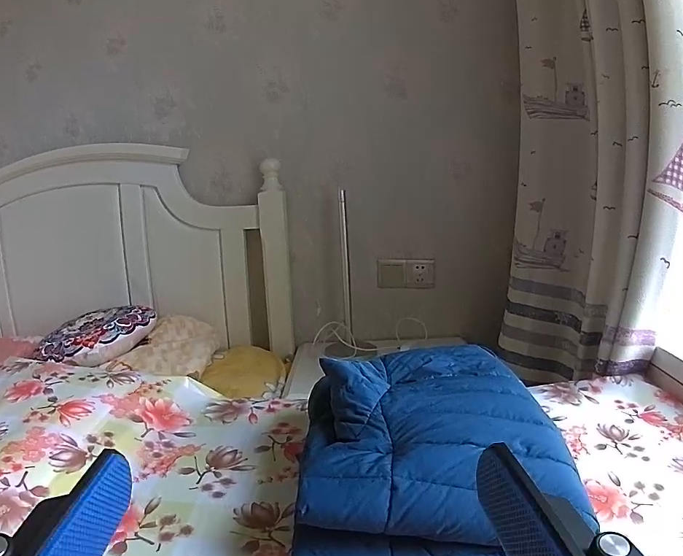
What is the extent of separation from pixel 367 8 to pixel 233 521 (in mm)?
1364

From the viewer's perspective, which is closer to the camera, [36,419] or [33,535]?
[33,535]

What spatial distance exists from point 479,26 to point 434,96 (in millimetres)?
292

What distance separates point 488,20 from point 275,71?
2.241 ft

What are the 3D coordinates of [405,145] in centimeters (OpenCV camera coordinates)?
(19.1, -39.1, 128.2)

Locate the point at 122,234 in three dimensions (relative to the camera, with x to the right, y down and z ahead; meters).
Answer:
(-0.684, -0.151, 1.299)

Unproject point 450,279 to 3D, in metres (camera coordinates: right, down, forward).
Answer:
(0.331, 0.001, 1.342)

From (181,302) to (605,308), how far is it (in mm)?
1160

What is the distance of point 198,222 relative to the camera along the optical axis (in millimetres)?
1293

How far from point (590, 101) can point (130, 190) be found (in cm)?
129.4

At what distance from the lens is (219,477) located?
46.8cm

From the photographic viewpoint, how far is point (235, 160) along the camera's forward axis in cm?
129.4

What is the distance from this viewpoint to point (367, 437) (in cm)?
37.6

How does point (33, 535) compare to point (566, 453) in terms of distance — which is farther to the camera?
point (566, 453)

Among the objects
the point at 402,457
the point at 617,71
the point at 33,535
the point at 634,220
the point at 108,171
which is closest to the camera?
the point at 33,535

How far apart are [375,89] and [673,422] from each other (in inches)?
44.57

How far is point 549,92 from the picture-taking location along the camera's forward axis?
3.279ft

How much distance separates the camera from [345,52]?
1240 millimetres

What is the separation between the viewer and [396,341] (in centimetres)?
133.9

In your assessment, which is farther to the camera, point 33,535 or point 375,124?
point 375,124

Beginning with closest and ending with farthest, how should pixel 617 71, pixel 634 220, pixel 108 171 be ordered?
pixel 634 220
pixel 617 71
pixel 108 171

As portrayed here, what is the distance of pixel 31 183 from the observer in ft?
4.114

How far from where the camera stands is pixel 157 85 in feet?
4.139
